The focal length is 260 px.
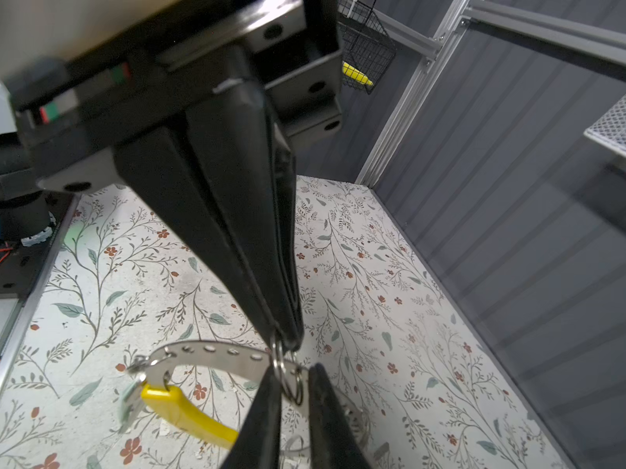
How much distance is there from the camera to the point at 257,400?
0.074m

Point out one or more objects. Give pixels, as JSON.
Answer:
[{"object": "yellow segment", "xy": [186, 414]}, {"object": "pale-headed key", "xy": [129, 400]}, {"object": "small silver split ring", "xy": [287, 375]}]

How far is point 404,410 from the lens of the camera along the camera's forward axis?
0.389 meters

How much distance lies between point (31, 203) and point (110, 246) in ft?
0.335

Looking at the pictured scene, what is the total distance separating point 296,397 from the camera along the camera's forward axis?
8.6cm

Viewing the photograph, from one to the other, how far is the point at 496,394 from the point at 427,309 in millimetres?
160

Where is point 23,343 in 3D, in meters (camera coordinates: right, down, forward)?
(-0.312, 0.110, 0.265)

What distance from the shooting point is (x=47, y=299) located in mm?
301

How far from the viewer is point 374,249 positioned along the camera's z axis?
0.635 metres

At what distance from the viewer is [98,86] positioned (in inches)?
2.74

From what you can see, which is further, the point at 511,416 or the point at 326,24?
the point at 511,416

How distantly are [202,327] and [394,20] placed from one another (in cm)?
70.5

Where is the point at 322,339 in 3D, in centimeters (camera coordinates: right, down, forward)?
(1.3, 15.3, 41.4)

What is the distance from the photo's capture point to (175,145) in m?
0.070

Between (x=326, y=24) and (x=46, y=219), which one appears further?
(x=46, y=219)

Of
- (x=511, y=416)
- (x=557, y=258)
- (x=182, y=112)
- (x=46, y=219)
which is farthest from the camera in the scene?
(x=557, y=258)

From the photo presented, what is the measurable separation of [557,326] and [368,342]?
1.096 ft

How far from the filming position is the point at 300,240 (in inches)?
21.76
